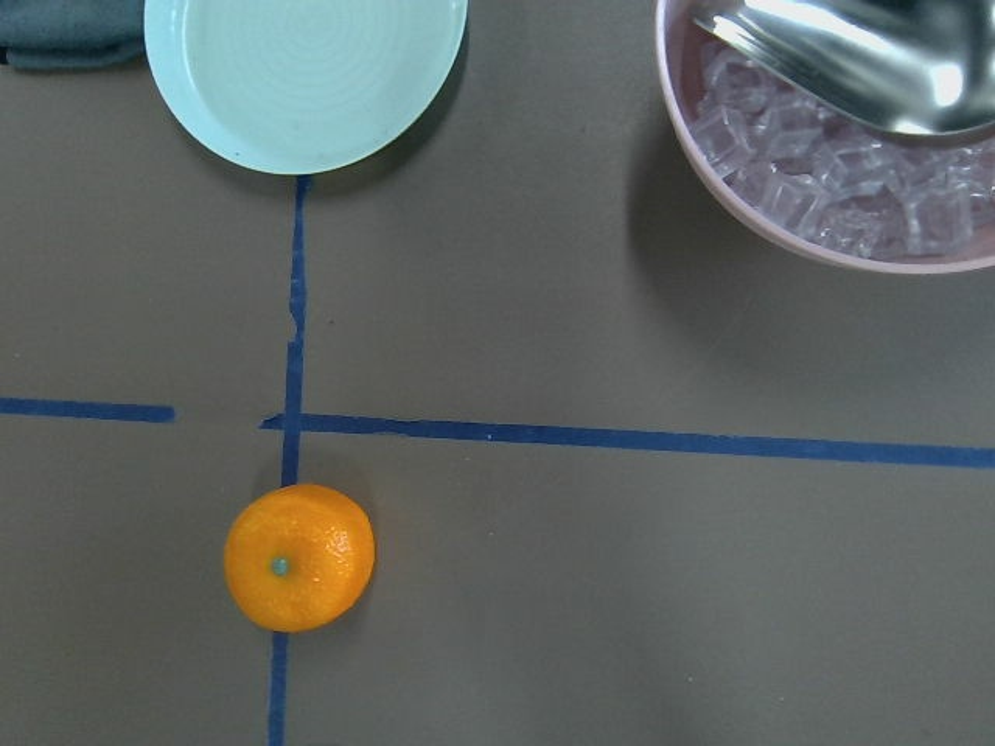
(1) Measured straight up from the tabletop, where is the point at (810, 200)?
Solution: 0.050 m
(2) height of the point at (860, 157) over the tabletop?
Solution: 0.052 m
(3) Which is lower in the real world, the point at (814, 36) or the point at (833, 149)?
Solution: the point at (833, 149)
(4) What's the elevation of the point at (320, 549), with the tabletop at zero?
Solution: 0.050 m
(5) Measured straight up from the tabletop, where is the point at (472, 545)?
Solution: 0.000 m
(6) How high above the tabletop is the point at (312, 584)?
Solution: 0.051 m
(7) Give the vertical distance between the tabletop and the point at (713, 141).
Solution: 0.056 m
